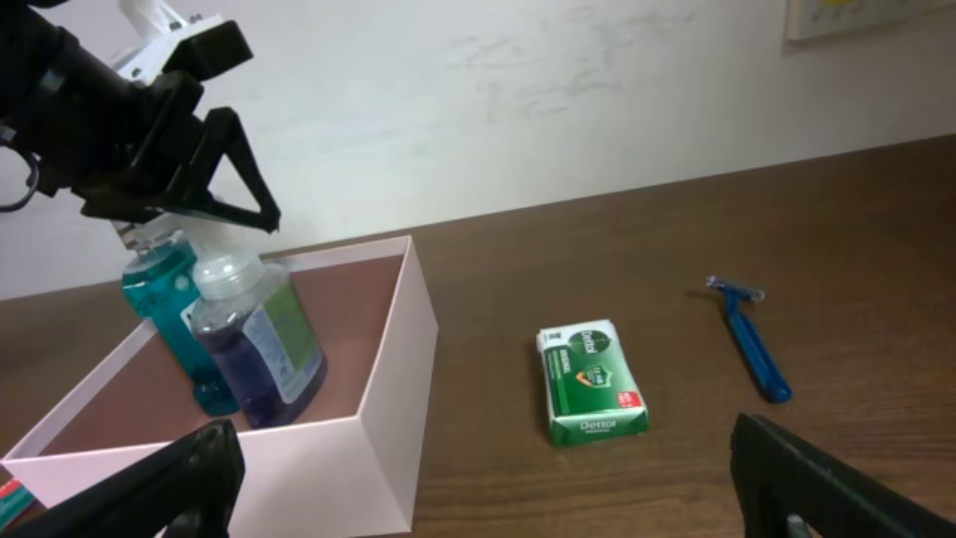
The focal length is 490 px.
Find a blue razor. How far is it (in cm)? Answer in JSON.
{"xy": [778, 393], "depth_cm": 29.0}
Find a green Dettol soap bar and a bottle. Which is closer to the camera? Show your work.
Green Dettol soap bar: pixel (595, 401), depth: about 28.9 cm
Bottle: pixel (254, 334), depth: about 32.3 cm
Compare the depths: 28.9 < 32.3
Closer to the camera: green Dettol soap bar
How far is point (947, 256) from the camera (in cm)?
38.4
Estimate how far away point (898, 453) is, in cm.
25.1
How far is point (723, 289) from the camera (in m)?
0.384
